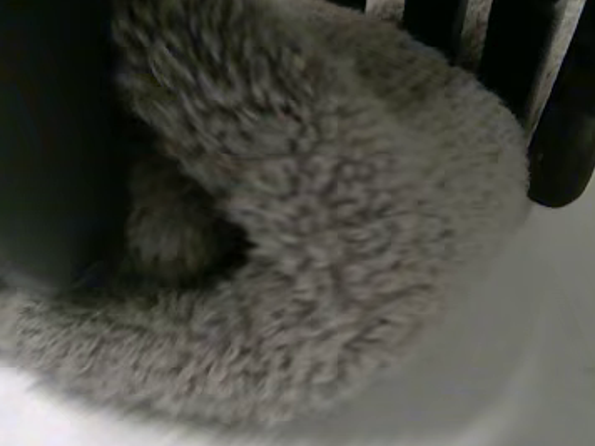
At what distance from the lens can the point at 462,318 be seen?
0.116 metres

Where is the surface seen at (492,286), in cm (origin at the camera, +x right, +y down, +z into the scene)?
(3.7, 1.2, 12.3)

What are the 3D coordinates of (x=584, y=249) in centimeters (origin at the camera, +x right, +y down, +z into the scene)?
(5.7, 0.5, 12.8)

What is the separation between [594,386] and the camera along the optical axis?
97 millimetres

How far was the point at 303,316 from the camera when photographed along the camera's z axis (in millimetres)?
94

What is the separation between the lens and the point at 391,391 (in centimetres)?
10.5

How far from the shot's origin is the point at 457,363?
10.7 centimetres

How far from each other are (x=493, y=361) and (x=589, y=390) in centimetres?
1.5

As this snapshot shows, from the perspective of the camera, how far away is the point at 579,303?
114mm

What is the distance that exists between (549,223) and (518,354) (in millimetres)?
44

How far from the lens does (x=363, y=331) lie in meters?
0.093

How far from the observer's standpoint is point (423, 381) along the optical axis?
105 mm

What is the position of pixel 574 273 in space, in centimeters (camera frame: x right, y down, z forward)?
(5.3, 1.0, 12.2)

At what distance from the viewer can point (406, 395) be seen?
4.06 inches
